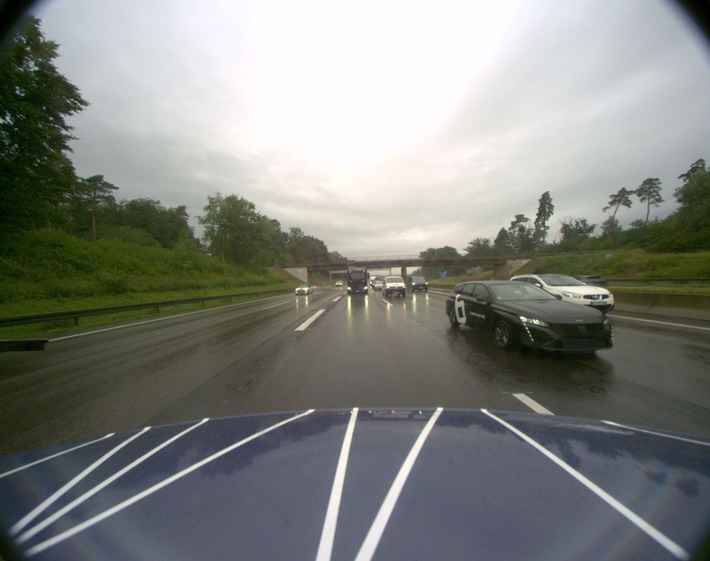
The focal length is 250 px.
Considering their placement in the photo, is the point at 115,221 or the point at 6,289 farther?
the point at 115,221

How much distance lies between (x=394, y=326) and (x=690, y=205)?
190 feet

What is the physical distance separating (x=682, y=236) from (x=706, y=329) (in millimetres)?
46868

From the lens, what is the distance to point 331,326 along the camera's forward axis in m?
9.26

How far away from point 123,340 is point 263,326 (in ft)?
13.8

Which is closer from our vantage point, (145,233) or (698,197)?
(698,197)

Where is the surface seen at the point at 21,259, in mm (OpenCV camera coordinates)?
(-18540, -1305, 13813)

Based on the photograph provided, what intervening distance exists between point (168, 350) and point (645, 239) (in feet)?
302

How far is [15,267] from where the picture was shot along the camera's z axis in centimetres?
1282

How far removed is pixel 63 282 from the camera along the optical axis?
45.2 feet

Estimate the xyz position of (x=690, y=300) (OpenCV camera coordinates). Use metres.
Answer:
(10.50, 0.55, 7.83)

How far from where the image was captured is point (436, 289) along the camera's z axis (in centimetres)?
3301

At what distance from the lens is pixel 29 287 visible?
38.2 ft

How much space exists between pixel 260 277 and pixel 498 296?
36440 mm

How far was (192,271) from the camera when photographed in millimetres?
24951

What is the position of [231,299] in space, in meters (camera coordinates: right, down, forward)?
(-11.10, 1.44, 22.10)

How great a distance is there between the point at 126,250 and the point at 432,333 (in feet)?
85.1

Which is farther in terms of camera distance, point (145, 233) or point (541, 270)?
point (145, 233)

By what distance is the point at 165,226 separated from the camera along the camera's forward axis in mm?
74049

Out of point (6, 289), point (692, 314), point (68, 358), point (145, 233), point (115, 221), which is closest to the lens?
point (68, 358)

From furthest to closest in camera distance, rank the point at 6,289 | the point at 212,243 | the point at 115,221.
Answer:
the point at 115,221 > the point at 212,243 > the point at 6,289

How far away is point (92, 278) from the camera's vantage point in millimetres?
15593

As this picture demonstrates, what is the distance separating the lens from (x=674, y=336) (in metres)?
8.18
